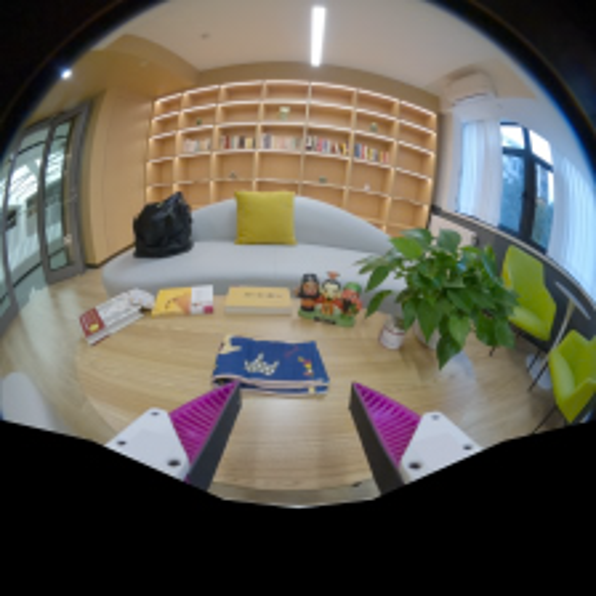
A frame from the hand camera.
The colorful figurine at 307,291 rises 113mm from the table.
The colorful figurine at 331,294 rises 123mm from the table.
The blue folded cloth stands 41mm high.
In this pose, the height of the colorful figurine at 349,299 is 111mm.
